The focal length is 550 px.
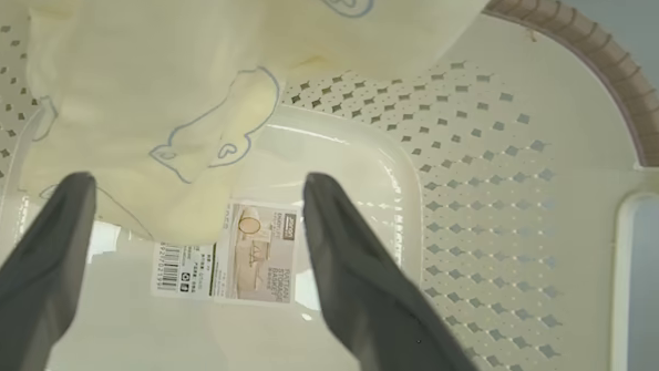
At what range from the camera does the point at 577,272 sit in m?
0.226

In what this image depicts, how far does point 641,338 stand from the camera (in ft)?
1.435

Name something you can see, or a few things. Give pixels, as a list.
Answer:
- sticker (228,266)

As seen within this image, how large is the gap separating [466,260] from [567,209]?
2.19 inches

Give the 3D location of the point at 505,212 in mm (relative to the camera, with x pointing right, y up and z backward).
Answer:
(72, -10, -252)

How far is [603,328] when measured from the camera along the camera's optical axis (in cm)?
21.6

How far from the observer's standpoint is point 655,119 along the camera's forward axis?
0.192 m

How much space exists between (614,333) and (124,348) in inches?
8.71

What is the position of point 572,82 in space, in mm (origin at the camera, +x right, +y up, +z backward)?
(84, 37, -209)

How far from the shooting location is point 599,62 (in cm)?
19.6

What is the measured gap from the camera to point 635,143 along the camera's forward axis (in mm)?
200

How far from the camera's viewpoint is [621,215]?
20.7cm

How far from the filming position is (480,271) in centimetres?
26.4
